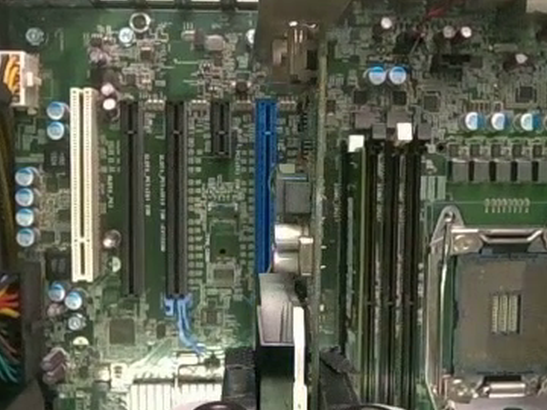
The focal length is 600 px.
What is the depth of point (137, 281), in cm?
27.6
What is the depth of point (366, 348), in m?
0.283
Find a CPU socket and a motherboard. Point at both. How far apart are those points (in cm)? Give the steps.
CPU socket: at (506, 336), depth ≈ 28.6 cm
Motherboard: at (442, 179), depth ≈ 28.2 cm
Difference across the image ≈ 8.2 cm
Depth difference = 28.6 - 28.2 = 0.4 cm
Distance = √(difference across the image² + depth difference²) = √(8.2² + 0.4²) = 8.2 cm
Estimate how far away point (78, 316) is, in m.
0.275
